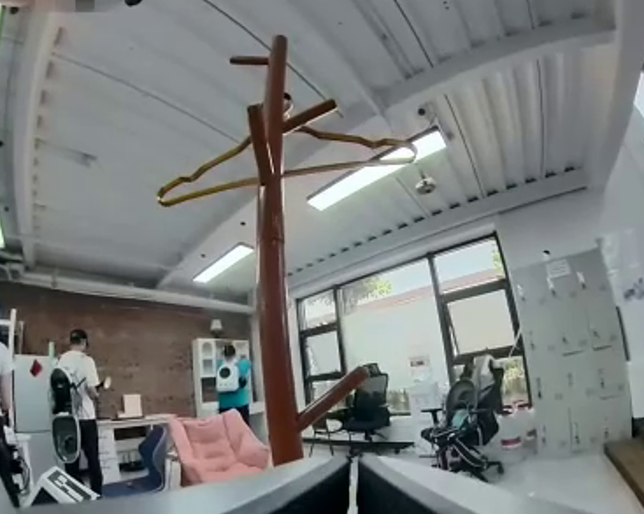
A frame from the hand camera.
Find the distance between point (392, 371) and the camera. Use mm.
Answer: ~3536 millimetres
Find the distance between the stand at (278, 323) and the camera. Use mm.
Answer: ~281 millimetres
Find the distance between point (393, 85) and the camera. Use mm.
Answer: ~1826 millimetres
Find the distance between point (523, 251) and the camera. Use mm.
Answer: ~2694 millimetres
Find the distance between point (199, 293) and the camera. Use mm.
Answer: ~4755 millimetres
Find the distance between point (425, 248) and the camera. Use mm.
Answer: ~3578 millimetres
